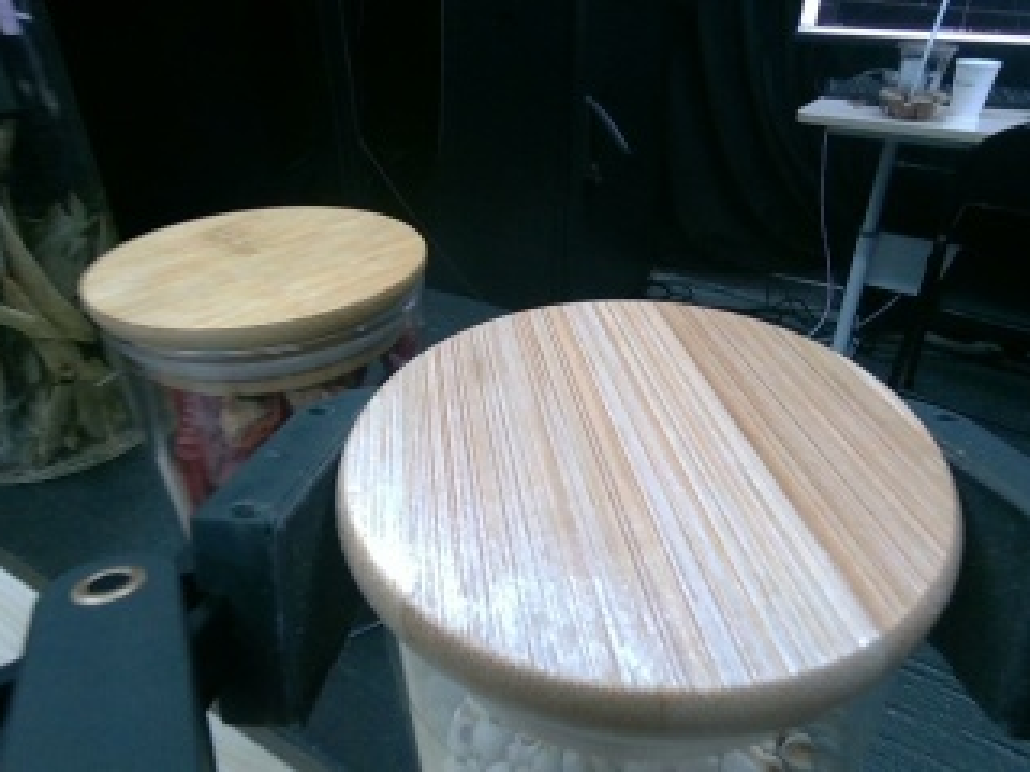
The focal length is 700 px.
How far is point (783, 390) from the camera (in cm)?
7.5
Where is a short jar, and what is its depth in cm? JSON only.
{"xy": [648, 513], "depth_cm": 6.0}
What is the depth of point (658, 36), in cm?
184.8
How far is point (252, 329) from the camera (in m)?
0.122
